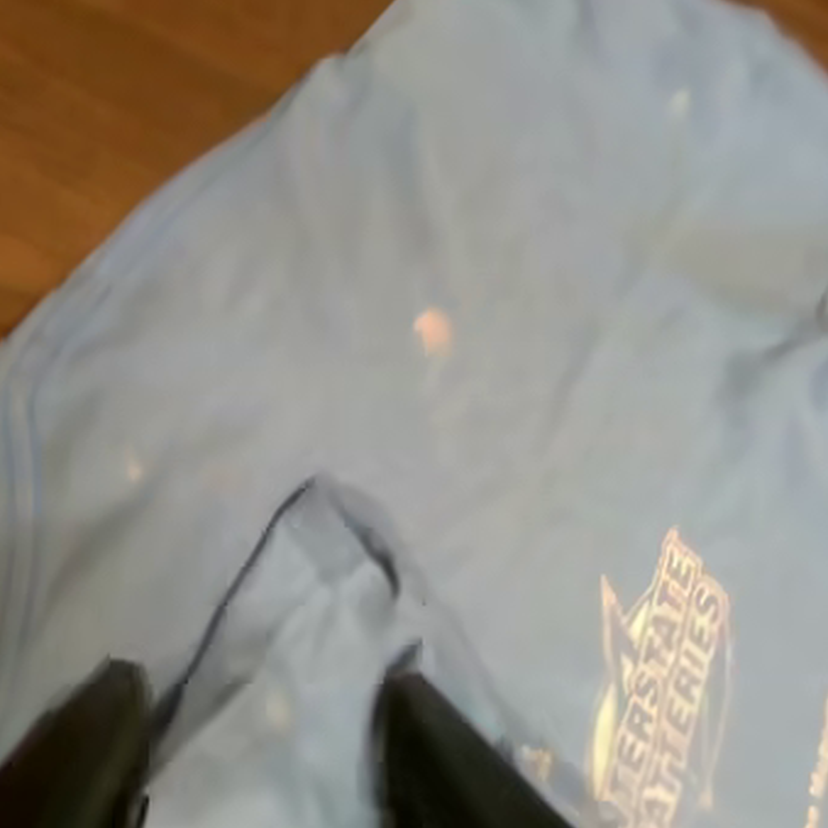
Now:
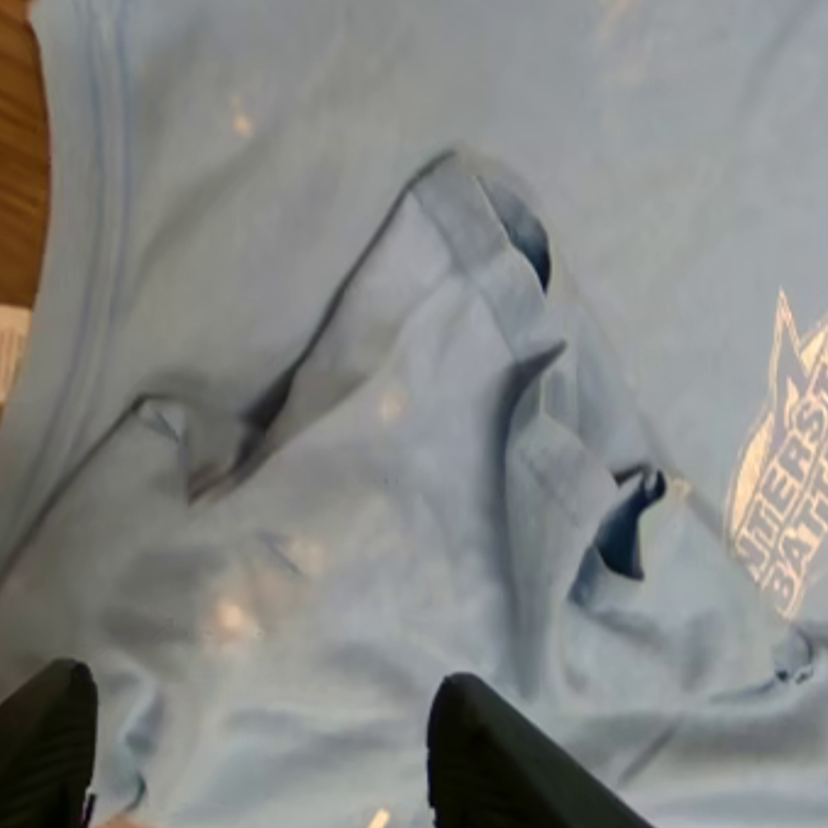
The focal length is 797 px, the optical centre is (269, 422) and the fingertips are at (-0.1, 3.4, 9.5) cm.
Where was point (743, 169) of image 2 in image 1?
[555, 479]
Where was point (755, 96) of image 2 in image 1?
[556, 422]
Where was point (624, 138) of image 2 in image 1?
[453, 461]
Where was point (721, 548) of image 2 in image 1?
[589, 816]
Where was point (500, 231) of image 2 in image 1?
[357, 546]
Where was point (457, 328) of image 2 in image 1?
[329, 630]
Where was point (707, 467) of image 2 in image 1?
[563, 736]
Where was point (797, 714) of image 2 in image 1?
out of view
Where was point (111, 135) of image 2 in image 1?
[22, 488]
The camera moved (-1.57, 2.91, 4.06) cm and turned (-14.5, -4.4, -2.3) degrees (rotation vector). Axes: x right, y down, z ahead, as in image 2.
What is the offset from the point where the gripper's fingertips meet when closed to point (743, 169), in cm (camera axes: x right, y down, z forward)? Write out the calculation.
Match in image 1: (555, 479)
Lens distortion: small
Without the rotation = (555, 479) rotated by (14.5, 4.4, 2.3) degrees = (632, 287)
Parallax in y = 287 - 169 = 118 px
Pixels from centre = 287 - 422 = -135 px
Depth = (focal length * move down - pixels from centre * move ahead) / parallax = (797 * 2.91 - (-135) * 4.06) / 118 = (2319.27 - (-548.1)) / 118 = 2867.37 / 118 = 24.3 cm
Right of the camera ~ 14.7 cm
Down from the camera ~ -7.8 cm
Offset = (right, down, depth) - fingertips = (14.7, -7.8, 24.3) - (-0.1, 3.4, 9.5) = (14.8, -11.2, 14.8) cm
Would the fingertips close on that exact spot? no
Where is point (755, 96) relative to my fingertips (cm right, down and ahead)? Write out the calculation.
Match in image 1: (556, 422)
Lens distortion: small
Without the rotation = (556, 422) rotated by (14.5, 4.4, 2.3) degrees = (642, 226)
Parallax in y = 226 - 96 = 130 px
Pixels from centre = 226 - 422 = -196 px
Depth = (focal length * move down - pixels from centre * move ahead) / parallax = (797 * 2.91 - (-196) * 4.06) / 130 = (2319.27 - (-795.76)) / 130 = 3115.03 / 130 = 24.0 cm
Right of the camera ~ 14.9 cm
Down from the camera ~ -10.0 cm
Offset = (right, down, depth) - fingertips = (14.9, -10.0, 24.0) - (-0.1, 3.4, 9.5) = (15.0, -13.4, 14.5) cm
Would the fingertips close on that exact spot? no
